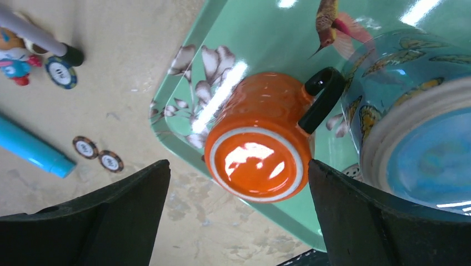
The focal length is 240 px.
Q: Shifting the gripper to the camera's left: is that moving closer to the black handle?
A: No.
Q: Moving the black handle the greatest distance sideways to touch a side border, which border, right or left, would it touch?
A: Left.
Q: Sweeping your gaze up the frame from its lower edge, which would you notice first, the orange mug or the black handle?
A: The orange mug.
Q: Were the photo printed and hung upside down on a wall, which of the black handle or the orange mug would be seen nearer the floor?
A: The black handle.
